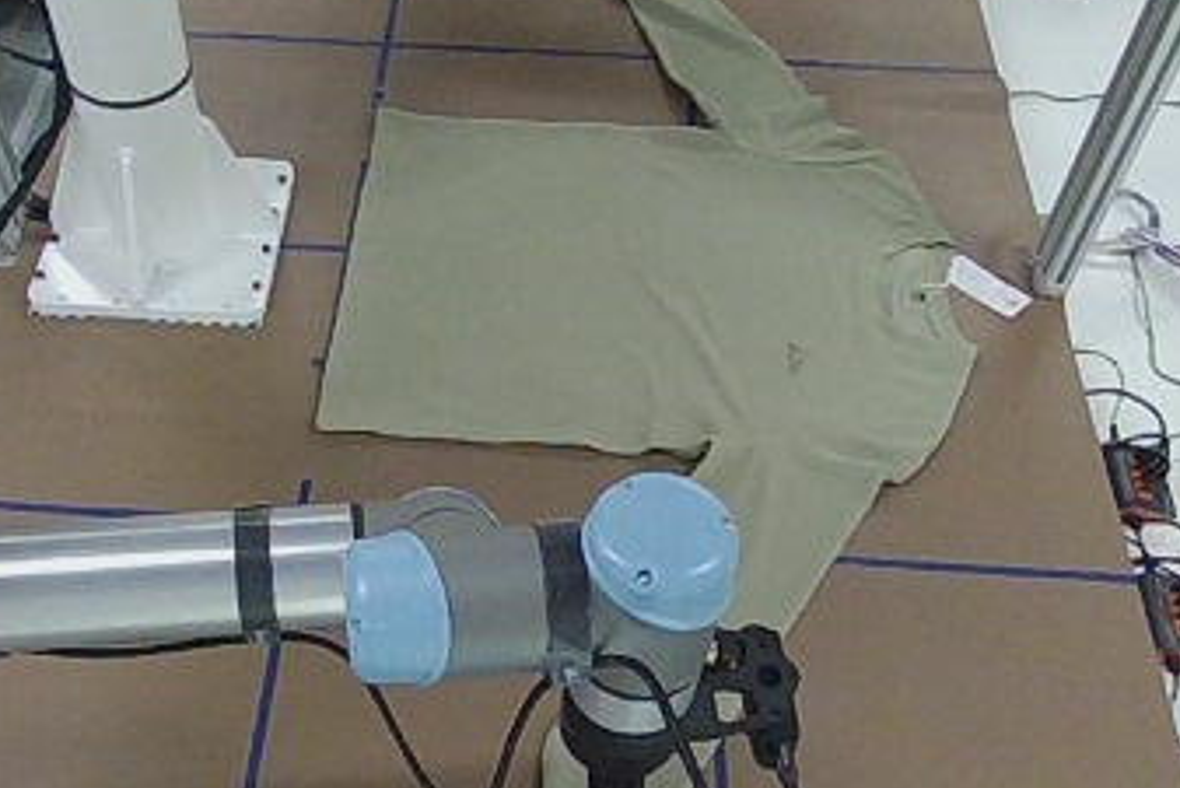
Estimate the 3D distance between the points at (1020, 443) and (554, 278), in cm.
52.3
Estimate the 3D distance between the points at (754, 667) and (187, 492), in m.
0.693
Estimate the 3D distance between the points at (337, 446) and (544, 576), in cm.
71.5
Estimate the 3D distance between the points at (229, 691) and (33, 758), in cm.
17.4
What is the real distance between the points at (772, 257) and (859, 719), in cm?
59.2
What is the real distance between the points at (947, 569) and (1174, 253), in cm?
71.5
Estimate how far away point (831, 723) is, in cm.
113.0
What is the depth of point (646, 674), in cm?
66.5
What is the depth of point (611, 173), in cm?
155.7
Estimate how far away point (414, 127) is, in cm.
160.0
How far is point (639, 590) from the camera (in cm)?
60.9
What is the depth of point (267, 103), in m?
1.635
